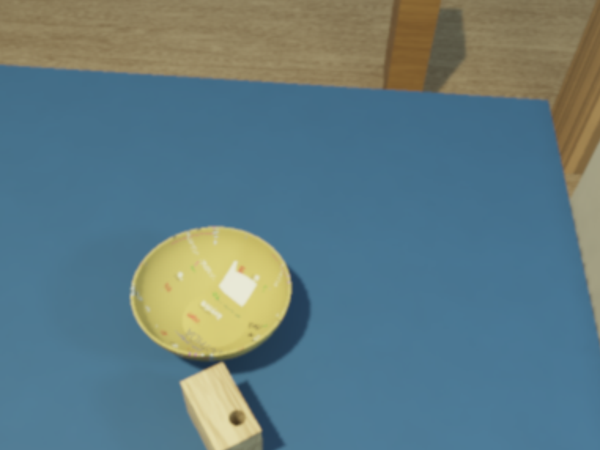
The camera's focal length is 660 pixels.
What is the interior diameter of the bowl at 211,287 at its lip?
17 cm.

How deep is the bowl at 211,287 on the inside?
6 cm.

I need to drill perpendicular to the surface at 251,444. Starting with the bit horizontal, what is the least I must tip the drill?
1 deg.

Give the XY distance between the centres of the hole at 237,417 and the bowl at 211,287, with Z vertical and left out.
15 cm.

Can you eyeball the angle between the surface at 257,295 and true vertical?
48 deg.

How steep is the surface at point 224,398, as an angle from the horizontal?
0 deg.

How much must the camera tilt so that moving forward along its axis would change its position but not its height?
48 deg.

